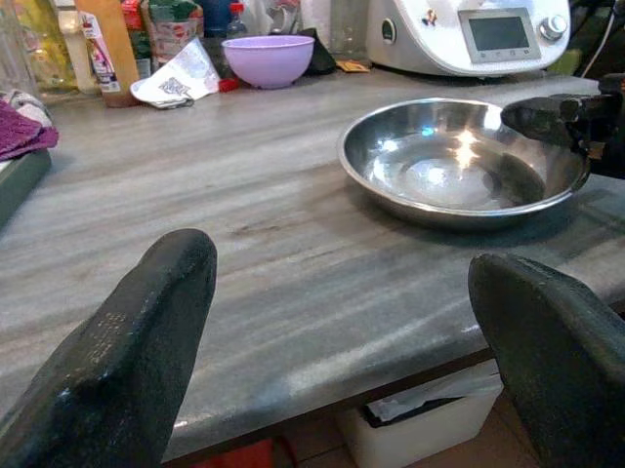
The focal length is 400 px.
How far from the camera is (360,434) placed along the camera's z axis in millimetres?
684

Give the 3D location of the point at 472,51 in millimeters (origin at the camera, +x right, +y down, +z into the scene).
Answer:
(227, -264, 562)

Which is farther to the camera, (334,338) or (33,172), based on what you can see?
(33,172)

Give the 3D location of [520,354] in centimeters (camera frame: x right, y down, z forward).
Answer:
(4.3, 2.5, 8.0)

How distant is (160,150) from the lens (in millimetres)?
377

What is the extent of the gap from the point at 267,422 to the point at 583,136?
240 mm

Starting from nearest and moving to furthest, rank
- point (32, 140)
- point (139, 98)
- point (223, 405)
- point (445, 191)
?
1. point (223, 405)
2. point (445, 191)
3. point (32, 140)
4. point (139, 98)

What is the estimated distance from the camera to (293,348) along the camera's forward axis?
165 millimetres

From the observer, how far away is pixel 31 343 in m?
0.17

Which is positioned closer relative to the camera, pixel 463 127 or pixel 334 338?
pixel 334 338

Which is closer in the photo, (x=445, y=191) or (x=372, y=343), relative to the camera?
(x=372, y=343)

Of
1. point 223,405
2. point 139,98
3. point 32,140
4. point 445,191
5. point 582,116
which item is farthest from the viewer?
point 139,98

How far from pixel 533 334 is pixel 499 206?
7.93 inches

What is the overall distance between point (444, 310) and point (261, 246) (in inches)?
4.23

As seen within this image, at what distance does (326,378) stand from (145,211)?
0.610ft

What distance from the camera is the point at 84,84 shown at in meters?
0.56

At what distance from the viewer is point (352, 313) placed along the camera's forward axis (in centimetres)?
18.2

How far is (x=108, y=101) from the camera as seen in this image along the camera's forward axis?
51.7cm

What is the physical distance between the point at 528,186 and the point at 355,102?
0.29m

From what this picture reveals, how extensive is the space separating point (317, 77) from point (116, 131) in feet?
1.13

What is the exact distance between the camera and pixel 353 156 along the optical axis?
281mm

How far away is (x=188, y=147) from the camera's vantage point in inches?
15.08

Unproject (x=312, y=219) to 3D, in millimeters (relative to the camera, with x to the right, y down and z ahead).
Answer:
(-2, -9, 255)
